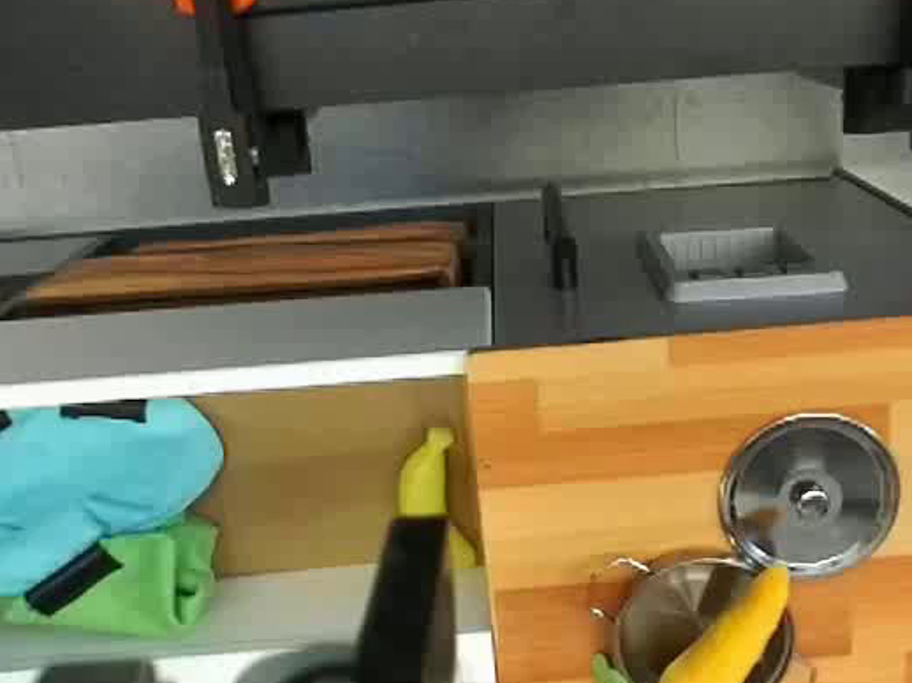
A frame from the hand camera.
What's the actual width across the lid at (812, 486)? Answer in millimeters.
95 mm
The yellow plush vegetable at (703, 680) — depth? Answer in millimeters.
661 mm
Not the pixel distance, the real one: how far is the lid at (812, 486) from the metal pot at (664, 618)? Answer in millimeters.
107 mm
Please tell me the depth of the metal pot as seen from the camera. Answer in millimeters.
697 mm
